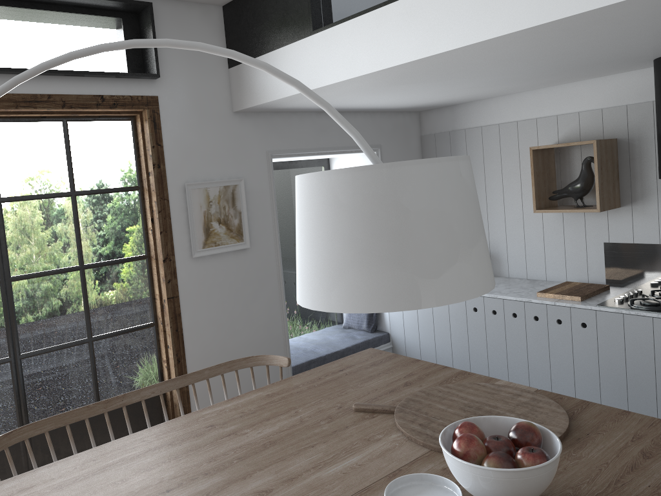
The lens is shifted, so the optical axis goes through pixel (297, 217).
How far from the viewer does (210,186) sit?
3675mm

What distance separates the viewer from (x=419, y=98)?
401 centimetres

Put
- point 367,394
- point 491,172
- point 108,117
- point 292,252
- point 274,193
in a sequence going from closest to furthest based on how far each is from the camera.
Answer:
point 367,394, point 108,117, point 274,193, point 491,172, point 292,252

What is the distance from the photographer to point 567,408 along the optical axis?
6.80 ft

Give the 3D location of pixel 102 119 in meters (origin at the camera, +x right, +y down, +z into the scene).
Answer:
(-1.17, -0.59, 3.41)

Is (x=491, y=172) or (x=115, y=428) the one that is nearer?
(x=115, y=428)

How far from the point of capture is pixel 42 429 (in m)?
2.26

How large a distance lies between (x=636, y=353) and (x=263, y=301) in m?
2.29

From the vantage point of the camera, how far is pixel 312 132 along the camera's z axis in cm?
423

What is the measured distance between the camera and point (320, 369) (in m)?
2.74

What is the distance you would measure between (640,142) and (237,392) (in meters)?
3.06

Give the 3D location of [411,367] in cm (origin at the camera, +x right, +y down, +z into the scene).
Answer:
(53, 70, 265)

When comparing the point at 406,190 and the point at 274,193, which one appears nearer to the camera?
the point at 406,190

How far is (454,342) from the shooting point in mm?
4232

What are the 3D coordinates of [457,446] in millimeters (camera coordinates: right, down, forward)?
(431, 615, 1532)

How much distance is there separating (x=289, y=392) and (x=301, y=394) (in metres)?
0.06

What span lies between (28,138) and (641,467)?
10.3 feet

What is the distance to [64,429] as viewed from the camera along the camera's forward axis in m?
3.28

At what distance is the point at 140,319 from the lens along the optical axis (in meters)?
3.56

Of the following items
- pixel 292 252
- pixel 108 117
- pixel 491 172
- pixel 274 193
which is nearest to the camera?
pixel 108 117

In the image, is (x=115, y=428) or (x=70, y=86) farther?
(x=115, y=428)

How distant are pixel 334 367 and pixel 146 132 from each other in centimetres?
181

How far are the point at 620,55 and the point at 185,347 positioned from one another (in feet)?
9.75
